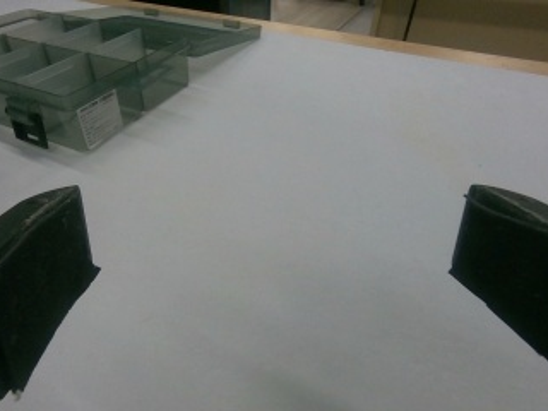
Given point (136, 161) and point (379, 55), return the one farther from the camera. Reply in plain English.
Point (379, 55) is the farther one.
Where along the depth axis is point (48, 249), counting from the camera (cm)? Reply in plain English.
6.7 cm, roughly.
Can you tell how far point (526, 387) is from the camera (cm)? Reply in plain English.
14.1 cm or so.
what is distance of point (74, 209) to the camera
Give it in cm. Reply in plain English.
The depth is 7.6 cm.
